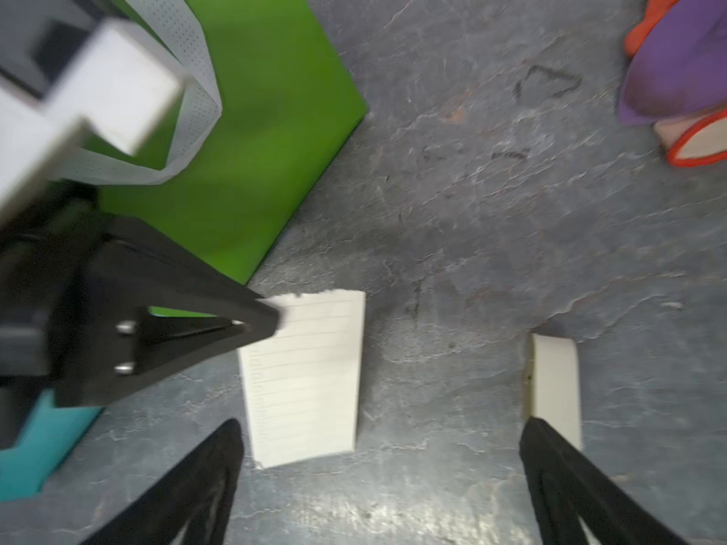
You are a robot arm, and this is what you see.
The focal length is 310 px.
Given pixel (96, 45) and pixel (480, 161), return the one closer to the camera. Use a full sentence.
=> For pixel (96, 45) versus pixel (480, 161), closer to the camera is pixel (96, 45).
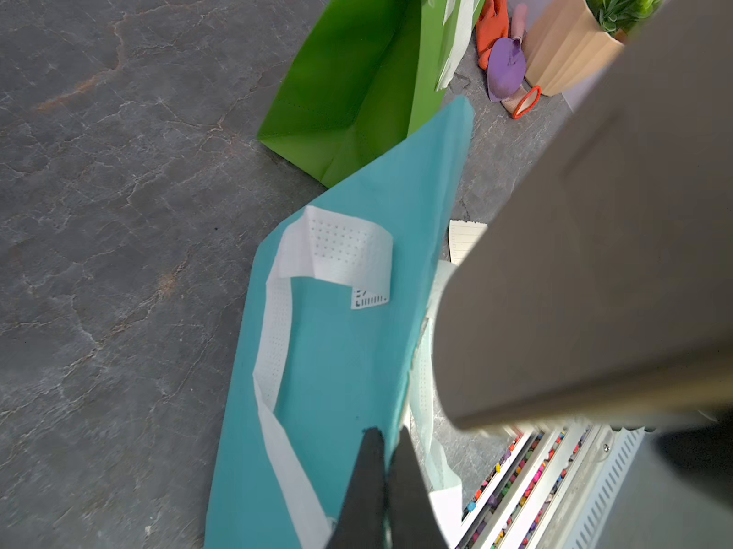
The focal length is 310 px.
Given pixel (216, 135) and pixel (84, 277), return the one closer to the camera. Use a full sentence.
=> For pixel (216, 135) versus pixel (84, 277), closer to the camera is pixel (84, 277).
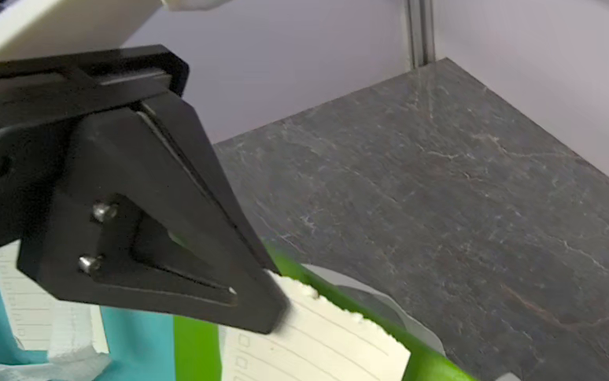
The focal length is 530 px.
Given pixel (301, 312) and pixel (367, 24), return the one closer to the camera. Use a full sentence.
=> For pixel (301, 312) versus pixel (367, 24), closer to the camera is pixel (301, 312).
